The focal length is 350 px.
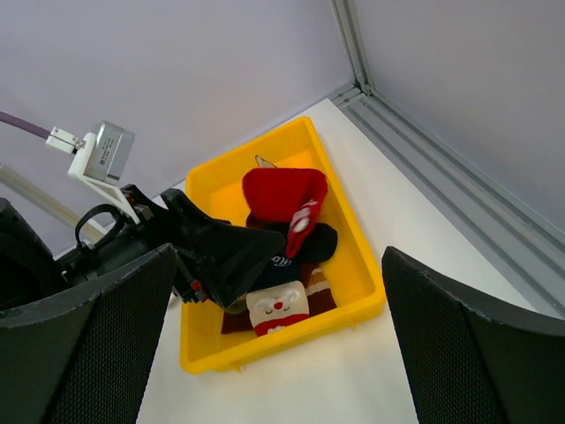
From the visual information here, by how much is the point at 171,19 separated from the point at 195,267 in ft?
1.644

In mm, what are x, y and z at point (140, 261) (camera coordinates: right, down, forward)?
(-50, 18, 121)

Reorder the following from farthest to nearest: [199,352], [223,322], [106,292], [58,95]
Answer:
[58,95]
[223,322]
[199,352]
[106,292]

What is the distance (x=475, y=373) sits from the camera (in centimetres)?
7.8

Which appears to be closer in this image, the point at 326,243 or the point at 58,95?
the point at 326,243

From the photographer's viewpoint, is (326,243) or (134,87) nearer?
(326,243)

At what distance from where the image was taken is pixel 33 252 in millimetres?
212

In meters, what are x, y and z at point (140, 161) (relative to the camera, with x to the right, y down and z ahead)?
(-0.297, -0.105, 0.715)

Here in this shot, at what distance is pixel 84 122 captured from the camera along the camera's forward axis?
633 mm

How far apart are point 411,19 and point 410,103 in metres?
0.164

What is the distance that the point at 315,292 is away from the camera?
435 millimetres

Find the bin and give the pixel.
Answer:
[351,244]

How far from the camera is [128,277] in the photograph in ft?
0.347

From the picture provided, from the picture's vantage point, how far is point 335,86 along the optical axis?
746 millimetres

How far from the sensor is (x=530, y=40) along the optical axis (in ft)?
1.060

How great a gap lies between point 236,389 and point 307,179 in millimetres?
292

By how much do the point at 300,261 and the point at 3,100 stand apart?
0.564 metres

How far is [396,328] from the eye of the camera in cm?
13.3
